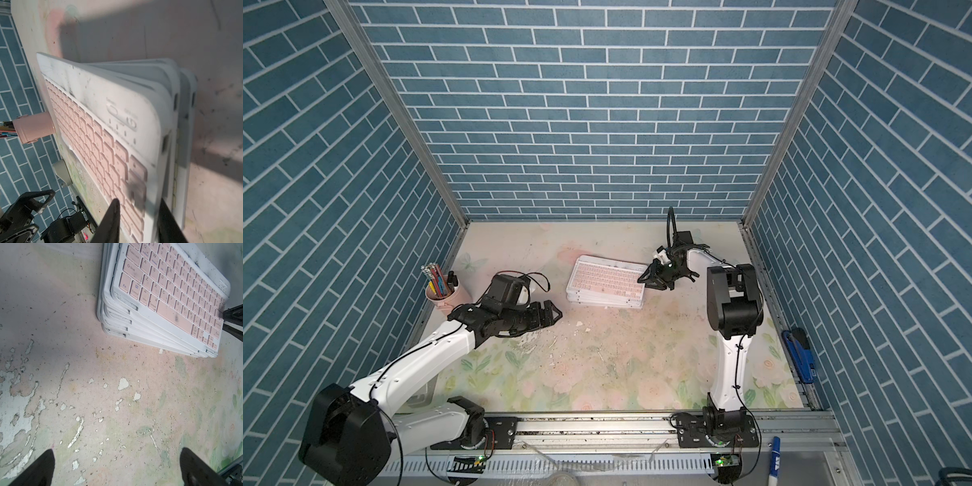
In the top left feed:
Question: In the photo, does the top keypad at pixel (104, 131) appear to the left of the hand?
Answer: Yes

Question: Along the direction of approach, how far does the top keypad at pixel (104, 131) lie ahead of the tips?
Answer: Roughly 27 mm

